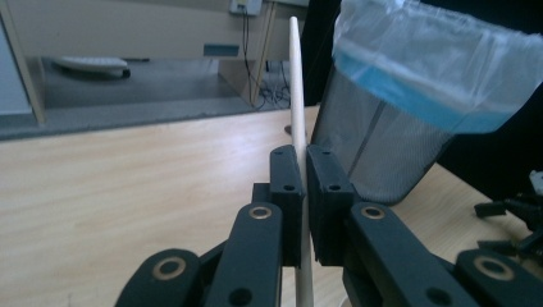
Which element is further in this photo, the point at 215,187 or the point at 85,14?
the point at 85,14

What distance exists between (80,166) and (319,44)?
1.377 meters

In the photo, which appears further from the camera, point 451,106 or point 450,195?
point 450,195

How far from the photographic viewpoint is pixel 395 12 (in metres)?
0.278

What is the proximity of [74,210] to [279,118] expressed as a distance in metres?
0.408

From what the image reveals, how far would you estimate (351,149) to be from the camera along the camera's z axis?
39.8 cm

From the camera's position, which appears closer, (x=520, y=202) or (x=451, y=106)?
(x=451, y=106)

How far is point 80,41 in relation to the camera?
4.021 ft

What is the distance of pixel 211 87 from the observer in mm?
2035

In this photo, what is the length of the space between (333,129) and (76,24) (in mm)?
1315

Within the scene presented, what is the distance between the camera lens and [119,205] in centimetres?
33.9

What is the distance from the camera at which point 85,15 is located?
1.180 meters

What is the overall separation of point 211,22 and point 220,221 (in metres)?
1.374

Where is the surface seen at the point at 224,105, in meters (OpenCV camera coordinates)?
(-0.315, -0.322, 1.857)

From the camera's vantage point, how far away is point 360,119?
371 mm

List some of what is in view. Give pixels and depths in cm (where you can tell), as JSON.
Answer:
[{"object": "stick", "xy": [295, 90]}, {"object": "bin", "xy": [396, 147], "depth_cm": 36.9}]

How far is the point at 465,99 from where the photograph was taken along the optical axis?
0.282 metres

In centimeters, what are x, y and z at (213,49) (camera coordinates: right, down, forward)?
(-32.9, -58.5, 155.0)
